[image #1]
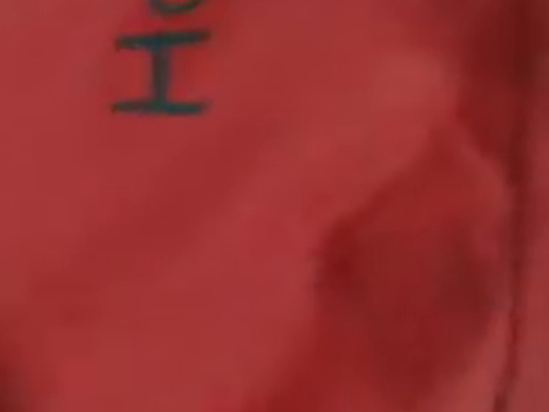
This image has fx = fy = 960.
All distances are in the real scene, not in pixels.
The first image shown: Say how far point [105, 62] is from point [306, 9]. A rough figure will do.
4 centimeters.
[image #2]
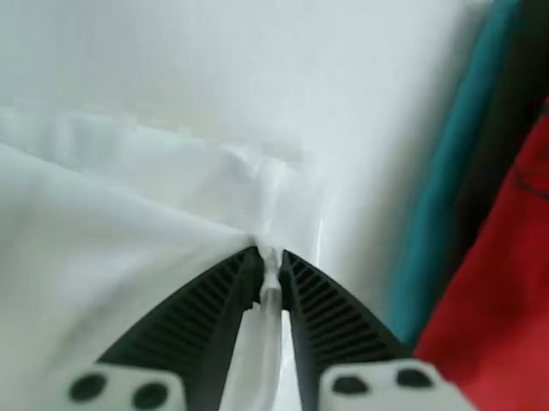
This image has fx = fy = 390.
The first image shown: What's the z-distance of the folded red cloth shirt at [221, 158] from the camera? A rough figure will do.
18 centimeters.
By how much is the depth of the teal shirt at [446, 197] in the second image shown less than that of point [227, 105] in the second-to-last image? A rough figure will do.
4 centimeters.
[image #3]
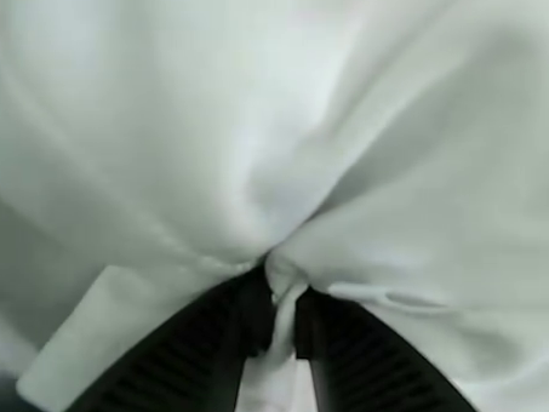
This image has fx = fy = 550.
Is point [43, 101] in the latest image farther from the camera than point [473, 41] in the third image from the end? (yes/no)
No.
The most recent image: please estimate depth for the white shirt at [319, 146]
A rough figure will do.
13 centimeters.
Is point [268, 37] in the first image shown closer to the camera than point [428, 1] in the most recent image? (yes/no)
No.
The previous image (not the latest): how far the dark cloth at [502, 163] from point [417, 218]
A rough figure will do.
4 centimeters.
